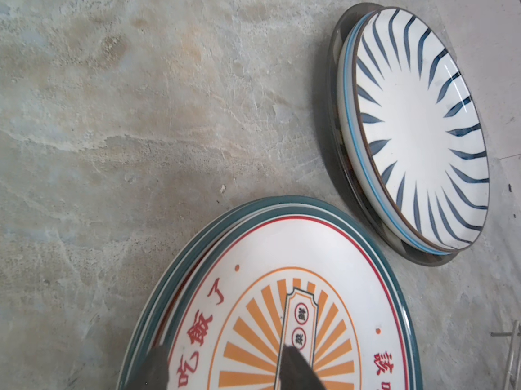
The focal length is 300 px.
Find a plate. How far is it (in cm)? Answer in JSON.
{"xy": [410, 126], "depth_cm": 25.9}
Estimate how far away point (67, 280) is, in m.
0.130
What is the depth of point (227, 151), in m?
0.187
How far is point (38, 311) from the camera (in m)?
0.122
